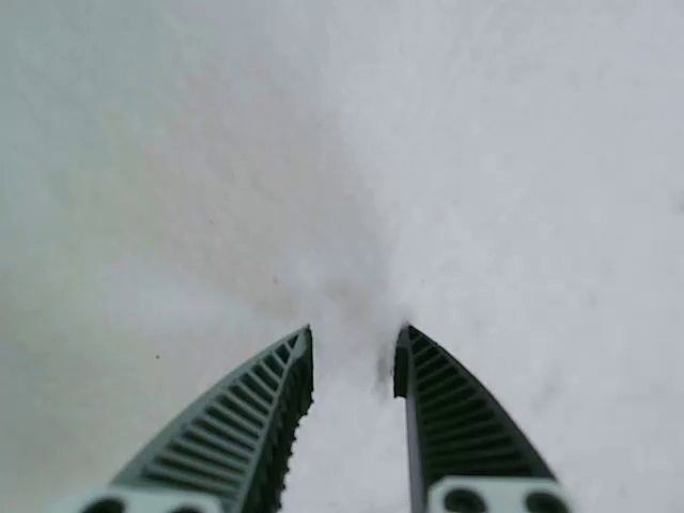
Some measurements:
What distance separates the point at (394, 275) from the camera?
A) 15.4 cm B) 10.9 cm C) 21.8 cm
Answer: A)
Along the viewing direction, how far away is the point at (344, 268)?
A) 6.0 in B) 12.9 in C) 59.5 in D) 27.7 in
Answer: A)
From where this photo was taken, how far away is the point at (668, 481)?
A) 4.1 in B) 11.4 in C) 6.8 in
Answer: C)
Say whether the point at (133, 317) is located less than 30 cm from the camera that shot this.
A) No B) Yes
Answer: B)
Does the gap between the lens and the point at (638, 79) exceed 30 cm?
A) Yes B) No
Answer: B)
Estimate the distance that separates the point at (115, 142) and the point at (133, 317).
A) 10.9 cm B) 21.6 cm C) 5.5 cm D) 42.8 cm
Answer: C)
